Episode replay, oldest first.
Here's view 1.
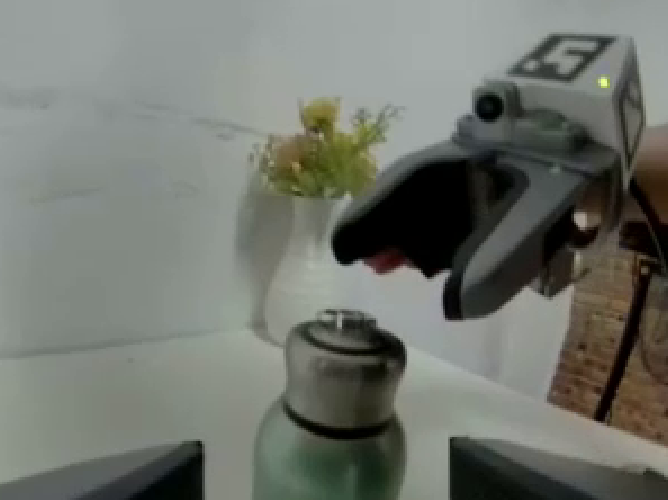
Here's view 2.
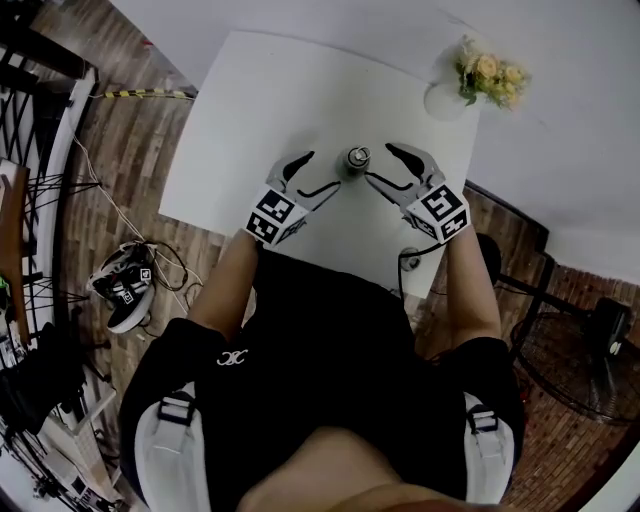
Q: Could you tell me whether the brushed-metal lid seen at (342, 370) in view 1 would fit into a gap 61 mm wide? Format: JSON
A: {"answer": true}
